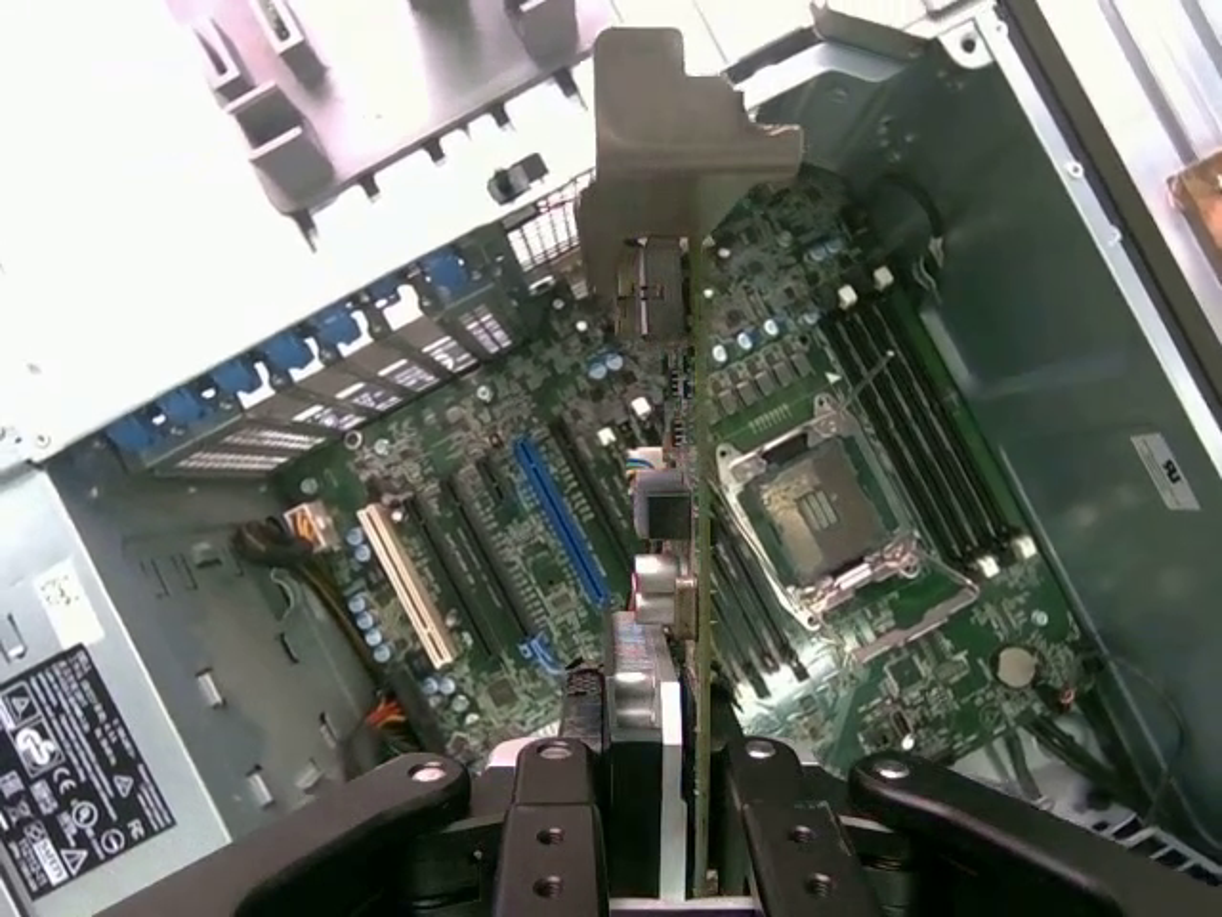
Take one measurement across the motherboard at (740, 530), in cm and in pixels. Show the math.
Actual span ~ 30.6 cm
Edges: (418, 687), (970, 419)
Span in the image = sqrt((970 - 418)**2 + (687 - 419)**2) = 614 px
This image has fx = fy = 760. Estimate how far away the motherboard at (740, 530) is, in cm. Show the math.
Distance from the camera = focal length * actual span / span in the image = 760 * 30.6 / 614 = 37.9 cm
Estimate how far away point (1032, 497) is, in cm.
36.2
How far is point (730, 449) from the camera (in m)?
0.376
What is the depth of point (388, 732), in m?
0.336
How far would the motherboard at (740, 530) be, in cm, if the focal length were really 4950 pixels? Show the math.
Distance from the camera = focal length * actual span / span in the image = 4950 * 30.6 / 614 = 246.7 cm
